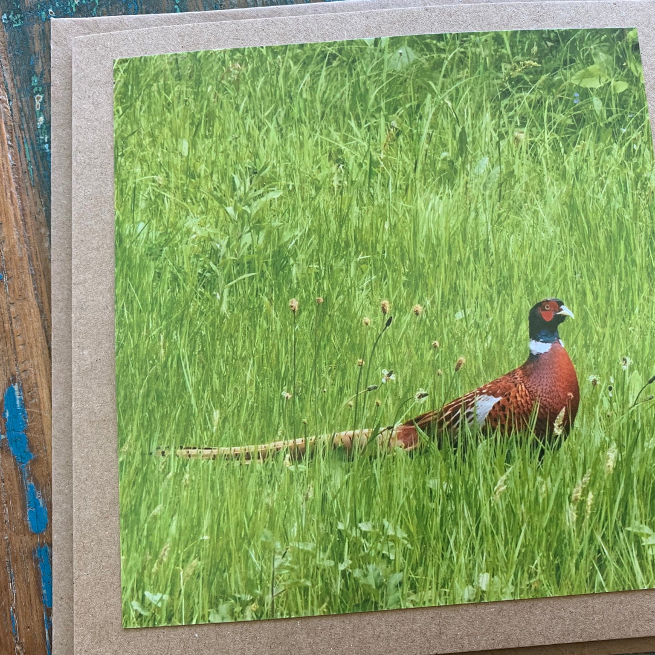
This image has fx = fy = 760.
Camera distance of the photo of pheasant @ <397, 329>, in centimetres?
16.2 centimetres
